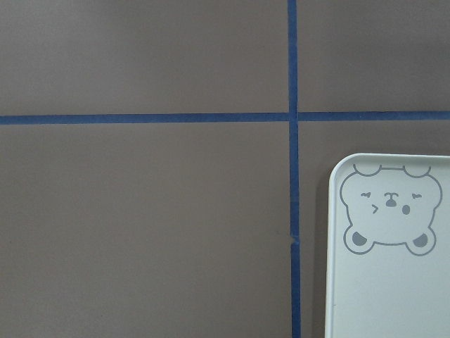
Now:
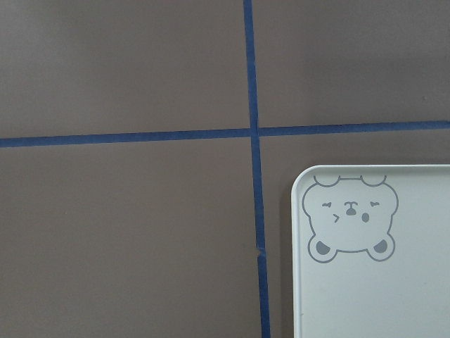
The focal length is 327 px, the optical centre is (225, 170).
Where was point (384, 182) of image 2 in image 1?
[428, 174]
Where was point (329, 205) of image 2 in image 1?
[368, 195]
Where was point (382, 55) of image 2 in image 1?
[433, 40]
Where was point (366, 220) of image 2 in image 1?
[407, 213]
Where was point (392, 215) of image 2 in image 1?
[435, 209]
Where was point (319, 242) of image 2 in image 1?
[356, 233]
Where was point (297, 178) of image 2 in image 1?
[336, 166]
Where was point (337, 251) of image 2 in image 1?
[374, 243]
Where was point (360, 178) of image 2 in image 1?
[402, 168]
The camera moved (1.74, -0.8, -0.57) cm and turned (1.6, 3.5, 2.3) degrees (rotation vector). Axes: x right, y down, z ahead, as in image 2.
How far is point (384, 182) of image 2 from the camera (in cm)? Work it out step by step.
Match in image 1: (428, 174)
Lens distortion: small
Corrected for the turn = (428, 174) rotated by (-1.6, -3.5, -2.3) degrees = (402, 175)
Disparity in x = 402 - 384 = 18 px
Pixels from centre = 402 - 225 = 177 px
Depth = (focal length · move right - pixels from centre · move ahead) / disparity = (327 · 1.74 - 177 · (-0.57)) / 18 = (568.98 - (-100.89)) / 18 = 669.87 / 18 = 37.2 cm
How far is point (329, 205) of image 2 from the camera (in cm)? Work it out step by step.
Match in image 1: (368, 195)
Lens distortion: small
Corrected for the turn = (368, 195) rotated by (-1.6, -3.5, -2.3) degrees = (346, 198)
Disparity in x = 346 - 329 = 17 px
Pixels from centre = 346 - 225 = 121 px
Depth = (focal length · move right - pixels from centre · move ahead) / disparity = (327 · 1.74 - 121 · (-0.57)) / 17 = (568.98 - (-68.97)) / 17 = 637.95 / 17 = 37.5 cm
